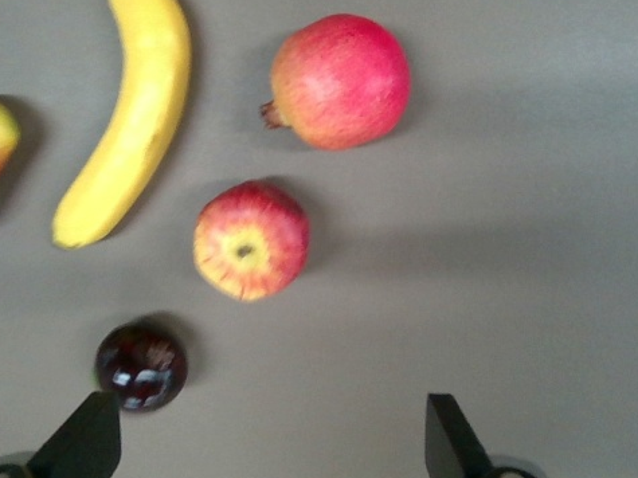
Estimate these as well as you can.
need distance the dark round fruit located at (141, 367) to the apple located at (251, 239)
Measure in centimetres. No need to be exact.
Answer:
approx. 12 cm
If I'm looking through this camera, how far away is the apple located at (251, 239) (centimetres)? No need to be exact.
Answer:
approx. 30 cm
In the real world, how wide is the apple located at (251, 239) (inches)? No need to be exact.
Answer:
approx. 3 in
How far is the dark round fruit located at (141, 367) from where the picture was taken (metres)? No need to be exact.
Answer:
approx. 0.33 m
